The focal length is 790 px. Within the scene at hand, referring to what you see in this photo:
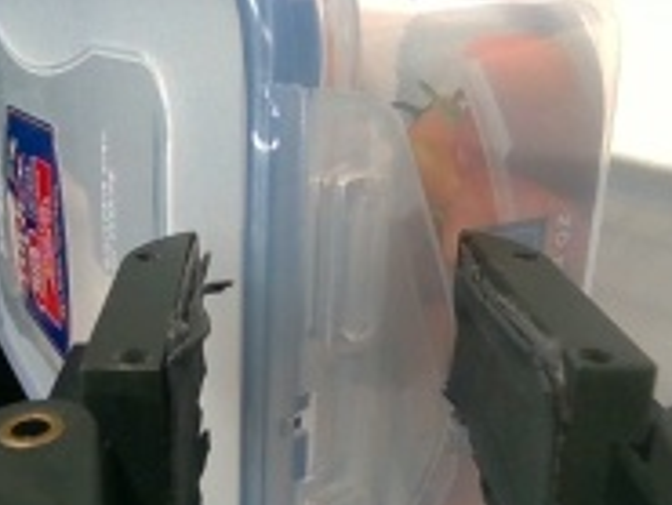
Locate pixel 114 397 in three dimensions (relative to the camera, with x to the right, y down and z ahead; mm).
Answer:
(-20, 13, 71)

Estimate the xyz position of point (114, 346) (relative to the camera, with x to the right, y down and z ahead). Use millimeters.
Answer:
(-22, 9, 75)

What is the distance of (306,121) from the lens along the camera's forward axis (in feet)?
0.288

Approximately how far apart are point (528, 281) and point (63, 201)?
0.143 m

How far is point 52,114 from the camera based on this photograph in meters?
0.199

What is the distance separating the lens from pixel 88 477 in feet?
0.200

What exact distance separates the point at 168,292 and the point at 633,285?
1.117 feet

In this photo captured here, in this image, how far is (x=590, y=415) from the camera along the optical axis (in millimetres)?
75

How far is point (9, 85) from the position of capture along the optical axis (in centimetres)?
22.4

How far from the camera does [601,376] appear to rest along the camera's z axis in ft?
0.245

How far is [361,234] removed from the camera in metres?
0.095

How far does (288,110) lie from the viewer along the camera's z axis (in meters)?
0.087

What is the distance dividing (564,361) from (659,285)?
0.329 m

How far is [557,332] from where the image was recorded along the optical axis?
0.266ft

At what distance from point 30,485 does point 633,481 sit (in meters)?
0.052

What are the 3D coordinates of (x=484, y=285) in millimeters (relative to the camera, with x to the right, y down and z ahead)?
(17, 4, 95)
